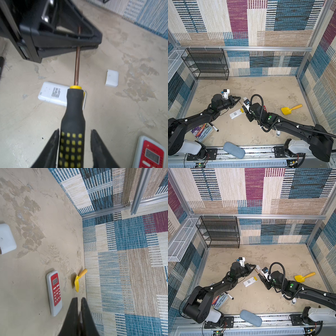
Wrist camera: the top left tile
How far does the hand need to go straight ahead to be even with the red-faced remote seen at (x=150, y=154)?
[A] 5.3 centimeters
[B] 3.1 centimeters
[A] 5.3 centimeters
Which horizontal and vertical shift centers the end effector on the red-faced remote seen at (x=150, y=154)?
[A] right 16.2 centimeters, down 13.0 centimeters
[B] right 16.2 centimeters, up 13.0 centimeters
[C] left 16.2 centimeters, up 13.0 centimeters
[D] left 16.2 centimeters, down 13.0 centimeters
[A] right 16.2 centimeters, down 13.0 centimeters
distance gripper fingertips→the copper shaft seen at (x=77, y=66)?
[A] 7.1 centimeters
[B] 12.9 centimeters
[A] 7.1 centimeters
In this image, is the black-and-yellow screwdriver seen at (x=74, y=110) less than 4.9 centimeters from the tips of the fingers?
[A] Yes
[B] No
[A] Yes
